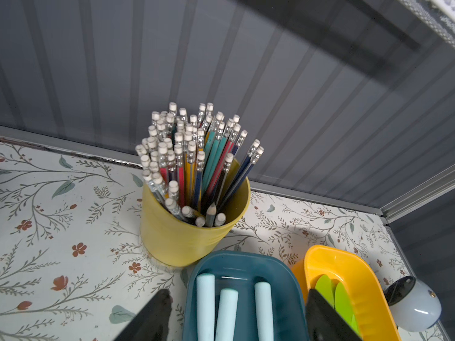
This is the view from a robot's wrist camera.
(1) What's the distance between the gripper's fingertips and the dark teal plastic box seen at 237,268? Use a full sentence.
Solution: The distance from the fingertips to the dark teal plastic box seen at 237,268 is 24.5 cm.
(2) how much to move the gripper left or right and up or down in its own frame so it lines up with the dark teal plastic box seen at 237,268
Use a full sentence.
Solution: It's 0.2 cm to the right and 17.4 cm down in the gripper's frame.
